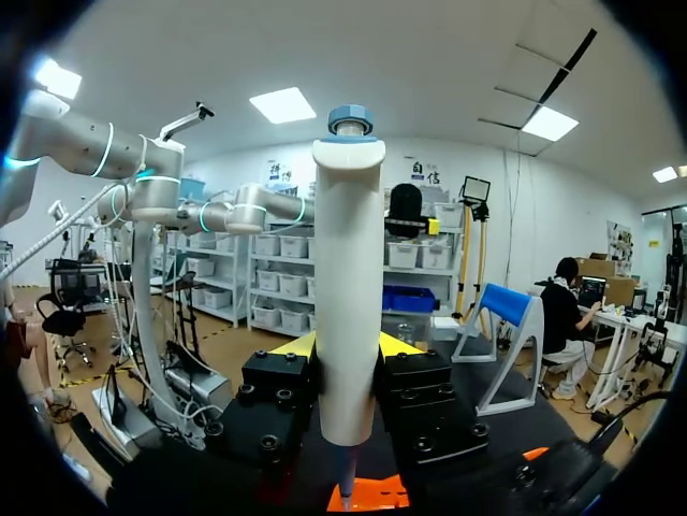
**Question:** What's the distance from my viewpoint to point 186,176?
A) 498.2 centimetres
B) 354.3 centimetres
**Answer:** B)

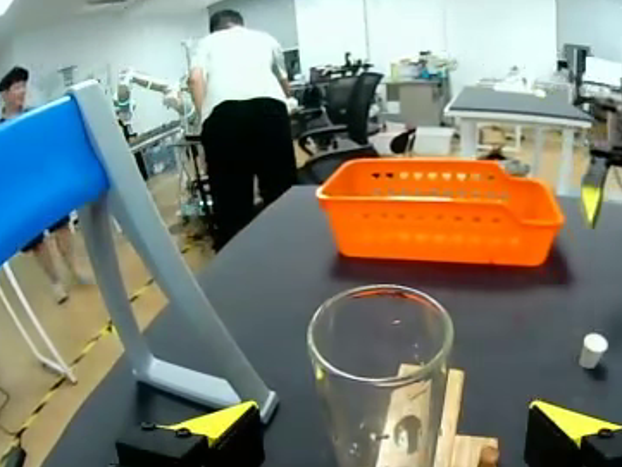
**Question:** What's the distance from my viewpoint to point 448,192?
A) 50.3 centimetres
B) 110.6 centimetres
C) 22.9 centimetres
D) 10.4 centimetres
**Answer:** A)

